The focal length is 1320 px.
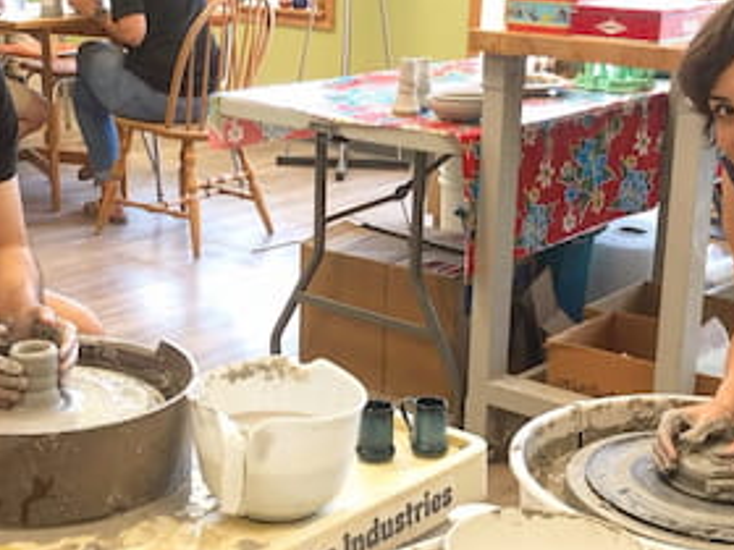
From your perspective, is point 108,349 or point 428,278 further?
point 428,278

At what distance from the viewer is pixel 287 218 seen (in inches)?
195

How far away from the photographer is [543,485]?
52.6 inches

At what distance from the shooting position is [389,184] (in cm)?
560

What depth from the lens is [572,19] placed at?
8.26 ft

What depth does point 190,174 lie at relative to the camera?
14.8ft

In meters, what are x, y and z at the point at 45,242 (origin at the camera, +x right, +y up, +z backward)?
(-1.12, 0.11, -4.52)

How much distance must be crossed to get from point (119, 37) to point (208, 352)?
4.83 ft

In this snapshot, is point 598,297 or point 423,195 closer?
point 423,195

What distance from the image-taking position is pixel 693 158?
2408mm

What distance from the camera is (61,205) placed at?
198 inches

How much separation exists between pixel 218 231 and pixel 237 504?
3539 millimetres

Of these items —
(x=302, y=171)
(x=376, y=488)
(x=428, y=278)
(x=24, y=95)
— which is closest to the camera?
(x=376, y=488)

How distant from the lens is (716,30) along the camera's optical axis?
151 centimetres

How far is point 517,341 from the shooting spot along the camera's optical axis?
10.3ft

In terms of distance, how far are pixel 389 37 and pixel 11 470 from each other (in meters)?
5.12

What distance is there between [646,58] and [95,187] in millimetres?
3371

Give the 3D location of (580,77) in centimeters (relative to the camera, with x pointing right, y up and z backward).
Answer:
(57, 53, -355)

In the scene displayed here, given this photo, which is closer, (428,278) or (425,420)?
(425,420)

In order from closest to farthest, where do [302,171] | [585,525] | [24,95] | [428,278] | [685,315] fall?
[585,525] → [685,315] → [428,278] → [24,95] → [302,171]

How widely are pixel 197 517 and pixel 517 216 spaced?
1.72m

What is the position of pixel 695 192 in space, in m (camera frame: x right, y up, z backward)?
(0.59, 0.15, -2.42)

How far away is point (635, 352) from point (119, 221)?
7.81 feet
